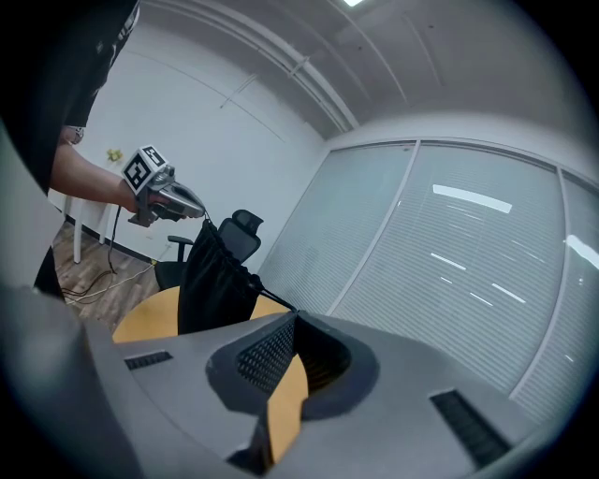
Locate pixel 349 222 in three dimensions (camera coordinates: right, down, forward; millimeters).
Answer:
(365, -142, 1005)

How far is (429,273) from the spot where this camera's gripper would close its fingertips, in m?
0.754

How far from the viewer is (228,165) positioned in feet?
4.137

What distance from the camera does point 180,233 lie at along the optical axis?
48.75 inches

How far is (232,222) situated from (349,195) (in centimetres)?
107.3

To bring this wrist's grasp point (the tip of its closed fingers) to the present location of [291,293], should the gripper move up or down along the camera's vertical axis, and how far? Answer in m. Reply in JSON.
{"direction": "down", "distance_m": 0.388}

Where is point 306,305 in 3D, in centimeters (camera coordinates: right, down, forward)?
(4.7, 47.7, 99.3)

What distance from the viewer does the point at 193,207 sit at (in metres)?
0.250

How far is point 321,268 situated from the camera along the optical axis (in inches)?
40.64

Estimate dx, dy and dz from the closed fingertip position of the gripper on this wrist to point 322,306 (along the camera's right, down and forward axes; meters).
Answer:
(0.157, 0.387, 0.790)

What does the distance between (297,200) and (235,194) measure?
0.721 m

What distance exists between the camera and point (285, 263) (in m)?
1.366

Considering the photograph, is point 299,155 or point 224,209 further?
point 299,155

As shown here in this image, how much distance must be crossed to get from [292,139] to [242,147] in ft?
1.952

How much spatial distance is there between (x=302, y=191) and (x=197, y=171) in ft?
3.887

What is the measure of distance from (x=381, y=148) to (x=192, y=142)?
1.786 meters

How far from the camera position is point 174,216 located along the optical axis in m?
0.270

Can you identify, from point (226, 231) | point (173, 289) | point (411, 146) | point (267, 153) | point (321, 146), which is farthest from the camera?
point (321, 146)

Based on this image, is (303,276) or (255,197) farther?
(255,197)

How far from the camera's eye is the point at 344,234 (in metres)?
0.996

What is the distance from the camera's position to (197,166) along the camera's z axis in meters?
1.116

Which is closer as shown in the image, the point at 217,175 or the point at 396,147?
the point at 396,147

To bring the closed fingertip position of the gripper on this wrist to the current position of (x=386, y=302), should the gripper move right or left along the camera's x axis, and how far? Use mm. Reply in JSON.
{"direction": "right", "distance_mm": 448}

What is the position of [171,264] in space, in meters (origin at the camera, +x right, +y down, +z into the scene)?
(-1.051, 0.188, 0.911)

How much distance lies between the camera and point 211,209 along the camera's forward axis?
4.338 ft

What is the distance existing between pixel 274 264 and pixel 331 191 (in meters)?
0.951

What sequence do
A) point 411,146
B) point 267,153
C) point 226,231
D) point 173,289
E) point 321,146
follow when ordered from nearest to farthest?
point 173,289
point 411,146
point 226,231
point 267,153
point 321,146
